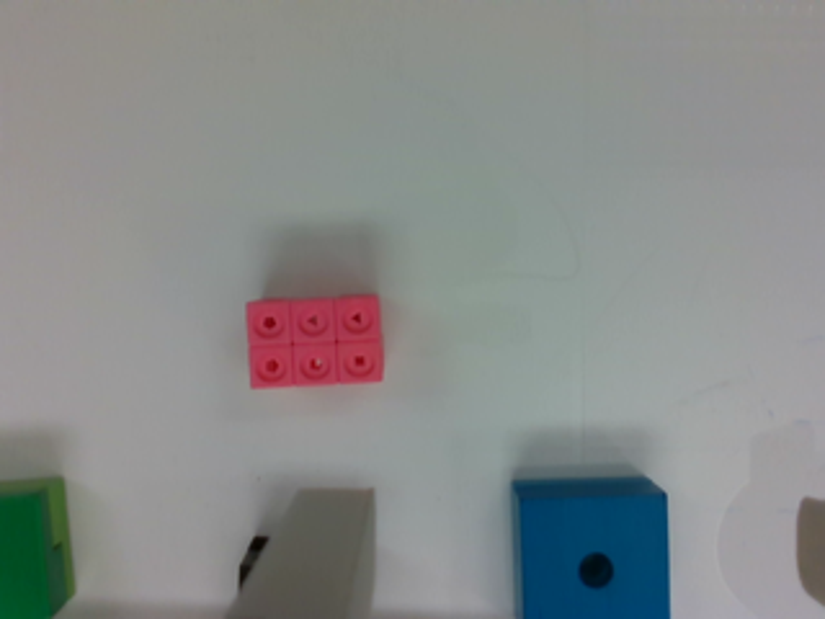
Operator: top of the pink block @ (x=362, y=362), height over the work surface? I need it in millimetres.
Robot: 39
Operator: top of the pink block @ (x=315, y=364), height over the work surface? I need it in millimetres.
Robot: 38
